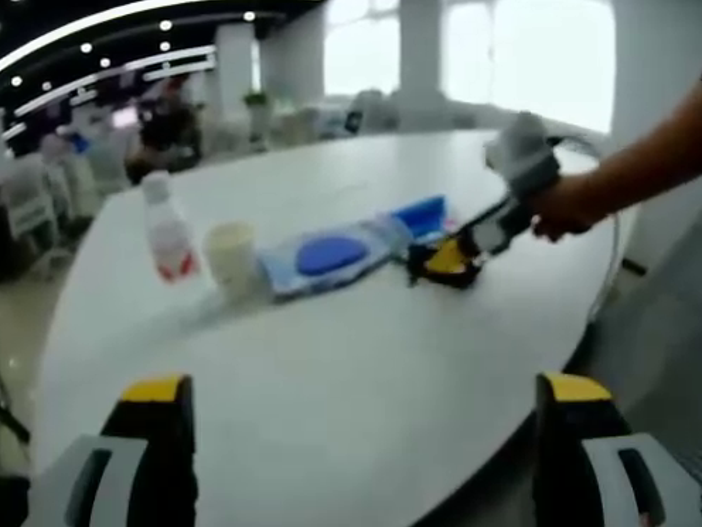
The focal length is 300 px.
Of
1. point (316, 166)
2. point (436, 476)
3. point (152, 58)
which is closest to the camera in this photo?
point (436, 476)

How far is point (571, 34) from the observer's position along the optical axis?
1.33 meters

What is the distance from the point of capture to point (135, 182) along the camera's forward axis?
6.171ft

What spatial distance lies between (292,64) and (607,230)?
583.4 centimetres

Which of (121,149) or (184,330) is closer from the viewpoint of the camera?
(184,330)

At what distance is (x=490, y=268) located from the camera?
1.366ft

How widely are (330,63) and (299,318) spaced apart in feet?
15.78

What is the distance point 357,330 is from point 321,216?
1.032 ft

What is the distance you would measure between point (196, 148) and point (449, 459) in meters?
2.58

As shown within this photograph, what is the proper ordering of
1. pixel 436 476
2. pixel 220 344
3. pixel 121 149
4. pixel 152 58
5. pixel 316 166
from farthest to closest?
1. pixel 152 58
2. pixel 121 149
3. pixel 316 166
4. pixel 220 344
5. pixel 436 476

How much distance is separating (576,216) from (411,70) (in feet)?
10.84

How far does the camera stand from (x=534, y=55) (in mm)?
1699

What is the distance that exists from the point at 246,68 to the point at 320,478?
20.415 ft

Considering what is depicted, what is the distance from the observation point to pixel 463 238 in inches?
12.77

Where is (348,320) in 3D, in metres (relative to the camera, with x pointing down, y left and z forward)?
(0.065, 0.003, 0.338)

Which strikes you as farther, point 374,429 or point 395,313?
point 395,313

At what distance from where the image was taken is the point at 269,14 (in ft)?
13.17

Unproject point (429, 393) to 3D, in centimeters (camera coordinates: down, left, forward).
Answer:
(11.9, -7.1, 25.2)

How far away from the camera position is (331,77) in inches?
160.25

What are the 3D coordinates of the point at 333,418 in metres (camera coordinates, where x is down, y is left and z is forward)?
(0.133, 0.016, 0.234)

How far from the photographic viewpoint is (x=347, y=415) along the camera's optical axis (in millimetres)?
237

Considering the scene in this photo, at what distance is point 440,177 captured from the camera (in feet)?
2.61

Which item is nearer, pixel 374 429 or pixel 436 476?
pixel 436 476
